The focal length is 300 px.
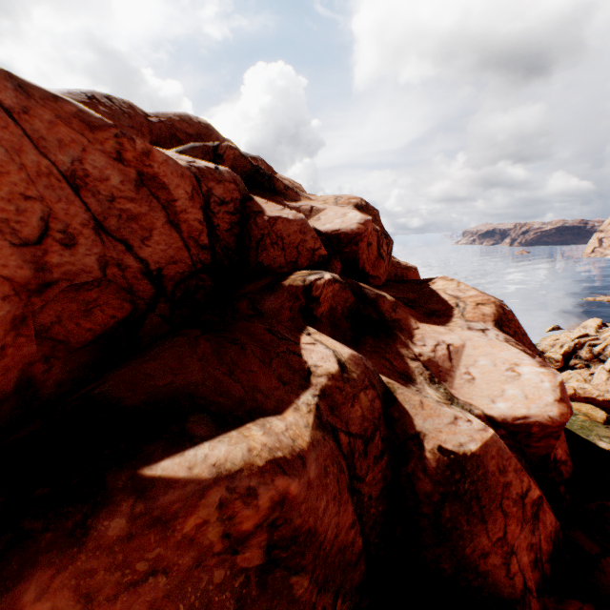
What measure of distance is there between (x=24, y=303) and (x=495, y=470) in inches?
672

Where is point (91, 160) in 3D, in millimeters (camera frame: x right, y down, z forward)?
(-9192, -6203, 13102)

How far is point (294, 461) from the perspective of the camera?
733 centimetres

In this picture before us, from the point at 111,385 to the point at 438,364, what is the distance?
14989 mm

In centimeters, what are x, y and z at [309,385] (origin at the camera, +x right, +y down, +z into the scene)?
(15, 281, 1066)

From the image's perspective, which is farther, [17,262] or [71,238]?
[71,238]

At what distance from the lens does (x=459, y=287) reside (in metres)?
23.7

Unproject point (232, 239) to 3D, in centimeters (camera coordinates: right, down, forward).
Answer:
(-462, -414, 1934)

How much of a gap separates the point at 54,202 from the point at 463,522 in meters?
18.6

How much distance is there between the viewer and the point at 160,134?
25.7m

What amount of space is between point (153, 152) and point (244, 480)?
15.3 meters

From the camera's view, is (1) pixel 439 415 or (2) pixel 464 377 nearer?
(1) pixel 439 415

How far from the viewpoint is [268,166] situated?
4122 centimetres

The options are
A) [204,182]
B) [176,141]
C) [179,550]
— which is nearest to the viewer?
[179,550]

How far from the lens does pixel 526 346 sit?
792 inches

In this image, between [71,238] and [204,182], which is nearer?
[71,238]

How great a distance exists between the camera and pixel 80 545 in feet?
14.8

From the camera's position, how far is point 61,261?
11.0m

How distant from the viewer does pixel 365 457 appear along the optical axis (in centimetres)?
1052

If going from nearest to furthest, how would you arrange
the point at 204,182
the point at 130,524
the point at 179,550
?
the point at 130,524 → the point at 179,550 → the point at 204,182

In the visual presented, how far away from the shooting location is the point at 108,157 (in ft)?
45.5

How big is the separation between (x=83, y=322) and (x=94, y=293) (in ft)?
4.63

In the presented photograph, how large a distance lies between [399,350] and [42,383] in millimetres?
15020
